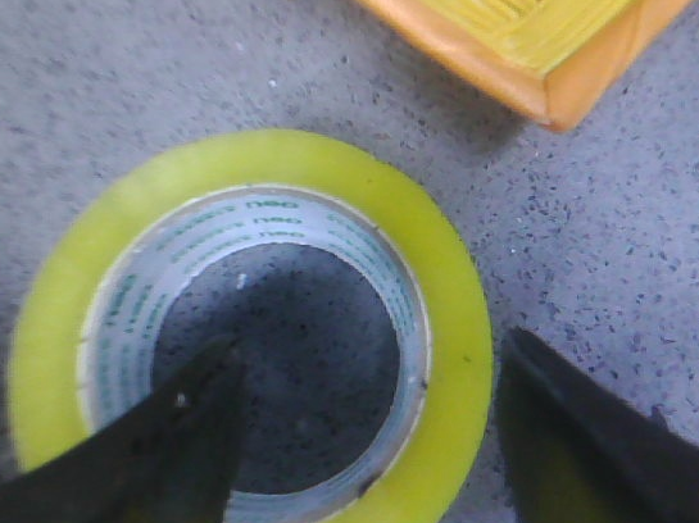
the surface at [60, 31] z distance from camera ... 221mm
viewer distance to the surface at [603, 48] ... 151mm
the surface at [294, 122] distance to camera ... 213mm
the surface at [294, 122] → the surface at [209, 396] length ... 139mm
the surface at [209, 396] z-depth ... 91mm
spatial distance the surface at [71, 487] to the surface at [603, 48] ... 144mm
